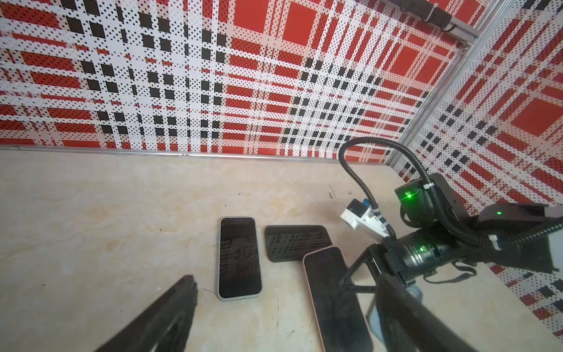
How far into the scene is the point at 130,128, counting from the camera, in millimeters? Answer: Maybe 500mm.
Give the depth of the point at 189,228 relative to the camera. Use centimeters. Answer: 38.7cm from the camera.
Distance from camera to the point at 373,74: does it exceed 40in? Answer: No
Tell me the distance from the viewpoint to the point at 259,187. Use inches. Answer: I'd estimate 20.6in.
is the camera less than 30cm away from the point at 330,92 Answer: No
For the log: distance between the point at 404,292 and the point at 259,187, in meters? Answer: Best guess: 0.460m.
